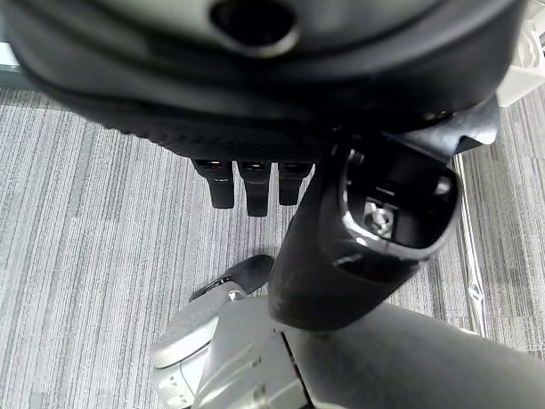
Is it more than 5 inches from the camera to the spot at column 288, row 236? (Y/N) N
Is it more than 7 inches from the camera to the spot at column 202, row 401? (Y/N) N
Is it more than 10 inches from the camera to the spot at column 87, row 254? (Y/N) Y
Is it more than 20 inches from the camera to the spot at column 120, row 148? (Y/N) Y
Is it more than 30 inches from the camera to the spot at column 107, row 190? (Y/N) N
